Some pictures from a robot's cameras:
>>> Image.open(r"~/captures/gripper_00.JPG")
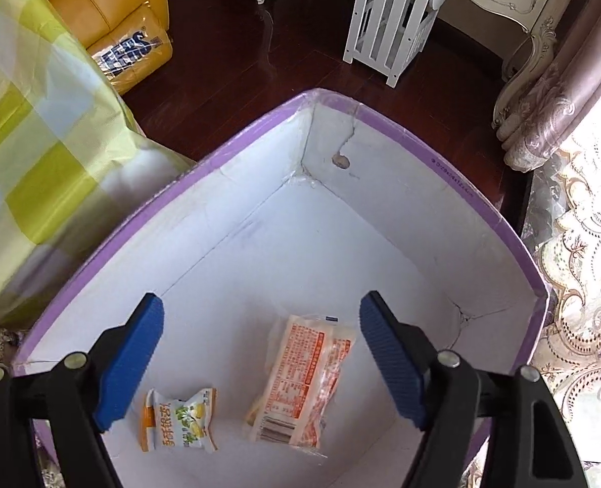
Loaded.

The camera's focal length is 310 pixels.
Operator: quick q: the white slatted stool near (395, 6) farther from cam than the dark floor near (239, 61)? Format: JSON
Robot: {"result": false}
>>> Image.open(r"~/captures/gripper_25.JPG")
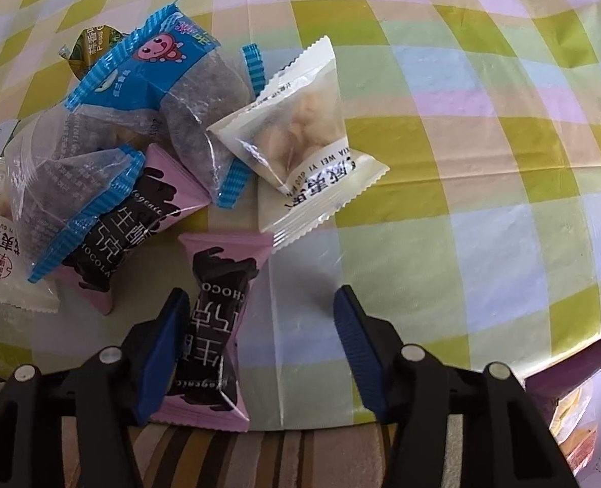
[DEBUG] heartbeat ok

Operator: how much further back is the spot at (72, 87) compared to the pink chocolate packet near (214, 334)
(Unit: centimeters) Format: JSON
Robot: {"result_cm": 5.8}
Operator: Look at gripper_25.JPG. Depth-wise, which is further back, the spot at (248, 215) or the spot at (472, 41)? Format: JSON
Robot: {"result": "spot at (472, 41)"}
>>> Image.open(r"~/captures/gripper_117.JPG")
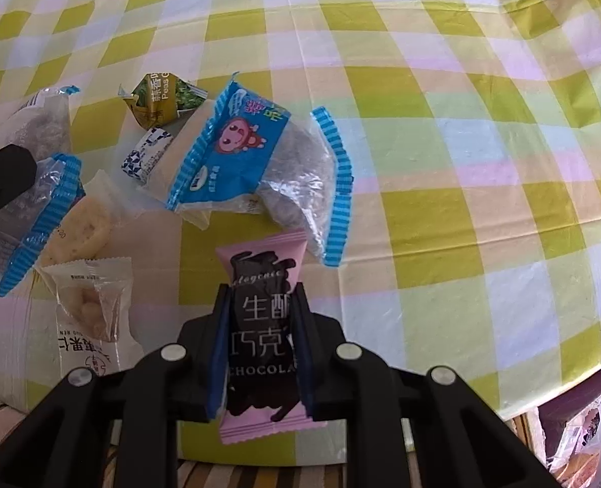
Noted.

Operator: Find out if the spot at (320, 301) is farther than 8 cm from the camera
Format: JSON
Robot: {"result": true}
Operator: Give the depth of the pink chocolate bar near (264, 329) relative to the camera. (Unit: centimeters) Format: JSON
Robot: {"result_cm": 10.1}
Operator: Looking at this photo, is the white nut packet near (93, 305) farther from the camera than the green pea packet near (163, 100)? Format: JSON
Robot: {"result": false}
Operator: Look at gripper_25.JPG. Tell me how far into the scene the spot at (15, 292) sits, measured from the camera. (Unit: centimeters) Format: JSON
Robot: {"result_cm": 10.2}
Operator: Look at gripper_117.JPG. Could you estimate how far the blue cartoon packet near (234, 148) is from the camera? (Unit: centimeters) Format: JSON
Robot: {"result_cm": 12.6}
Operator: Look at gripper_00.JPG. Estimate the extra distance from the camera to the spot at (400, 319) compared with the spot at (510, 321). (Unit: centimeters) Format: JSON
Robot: {"result_cm": 6.8}
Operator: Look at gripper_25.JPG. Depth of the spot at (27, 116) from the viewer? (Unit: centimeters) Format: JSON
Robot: {"result_cm": 15.4}
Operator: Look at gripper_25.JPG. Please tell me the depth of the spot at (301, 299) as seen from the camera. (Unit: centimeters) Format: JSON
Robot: {"result_cm": 12.9}
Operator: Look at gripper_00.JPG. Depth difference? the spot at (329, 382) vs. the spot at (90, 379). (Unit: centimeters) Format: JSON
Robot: {"result_cm": 14.6}
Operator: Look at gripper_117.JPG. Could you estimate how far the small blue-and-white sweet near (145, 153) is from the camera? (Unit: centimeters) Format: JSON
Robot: {"result_cm": 16.4}
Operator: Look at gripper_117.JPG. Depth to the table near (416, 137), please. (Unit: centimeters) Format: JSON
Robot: {"result_cm": 18.7}
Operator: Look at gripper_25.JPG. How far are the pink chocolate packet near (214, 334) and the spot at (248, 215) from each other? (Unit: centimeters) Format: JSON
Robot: {"result_cm": 5.8}
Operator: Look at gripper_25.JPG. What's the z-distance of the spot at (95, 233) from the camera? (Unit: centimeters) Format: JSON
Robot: {"result_cm": 11.0}
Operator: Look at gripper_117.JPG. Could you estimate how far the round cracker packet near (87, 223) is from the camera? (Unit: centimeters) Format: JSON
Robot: {"result_cm": 14.8}
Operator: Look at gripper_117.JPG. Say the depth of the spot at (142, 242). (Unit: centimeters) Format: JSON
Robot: {"result_cm": 16.1}
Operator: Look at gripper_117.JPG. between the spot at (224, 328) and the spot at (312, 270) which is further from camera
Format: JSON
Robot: {"result": "spot at (312, 270)"}
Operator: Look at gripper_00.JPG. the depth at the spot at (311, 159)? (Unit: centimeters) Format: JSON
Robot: {"result_cm": 28.7}
